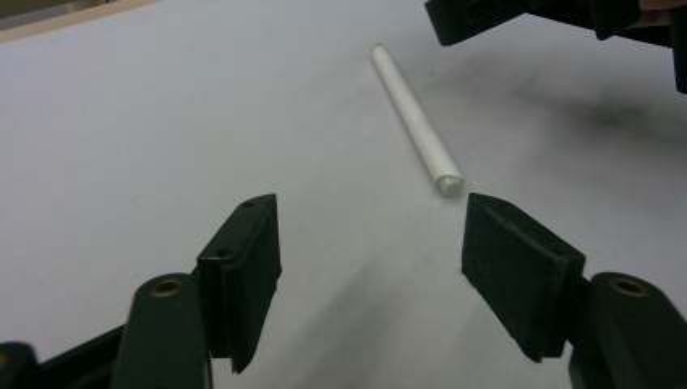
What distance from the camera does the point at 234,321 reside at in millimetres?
69

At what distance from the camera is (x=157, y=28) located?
30.7cm

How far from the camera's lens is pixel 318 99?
0.233 m

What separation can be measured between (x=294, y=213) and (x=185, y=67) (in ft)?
0.552

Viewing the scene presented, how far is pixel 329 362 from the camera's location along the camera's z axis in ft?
0.401

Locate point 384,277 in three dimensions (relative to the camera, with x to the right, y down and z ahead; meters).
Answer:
(0.017, 0.034, 0.145)

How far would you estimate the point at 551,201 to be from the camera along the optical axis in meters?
0.174

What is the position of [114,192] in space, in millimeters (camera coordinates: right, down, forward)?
(-115, -1, 176)

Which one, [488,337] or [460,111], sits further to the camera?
[460,111]

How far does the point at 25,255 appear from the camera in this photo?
150 millimetres

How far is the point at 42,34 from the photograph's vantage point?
0.294 metres

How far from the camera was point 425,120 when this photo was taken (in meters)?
0.205

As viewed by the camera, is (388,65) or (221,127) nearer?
(221,127)

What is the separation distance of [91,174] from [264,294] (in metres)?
0.155

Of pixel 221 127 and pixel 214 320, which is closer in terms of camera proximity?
pixel 214 320

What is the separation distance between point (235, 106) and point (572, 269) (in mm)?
209

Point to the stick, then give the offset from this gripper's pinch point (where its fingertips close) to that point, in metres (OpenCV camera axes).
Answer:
(417,122), offset (0.033, -0.050, 0.090)

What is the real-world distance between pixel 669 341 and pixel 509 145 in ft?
0.546
